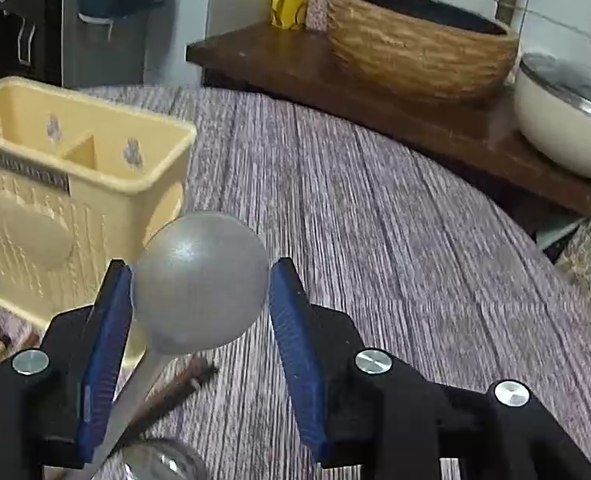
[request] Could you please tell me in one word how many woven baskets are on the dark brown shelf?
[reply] One
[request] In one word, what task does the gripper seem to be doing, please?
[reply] Grasping
[request] I need to know if the spot at pixel x=151, y=36 is closer than 0.4 metres to the camera.
[reply] Nope
[request] How far apart are the point near x=200, y=284 and the steel ladle near x=165, y=465 in real space, point to point? Roughly is fine.
[reply] It comes to 0.18 metres.
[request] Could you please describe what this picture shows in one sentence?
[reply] A black and blue two-fingered gripper is around the round end of a grey, long-handled utensil above a grey wood-patterned surface, with a cream plastic container on the left and a woven basket and a pale pot on a dark brown shelf behind.
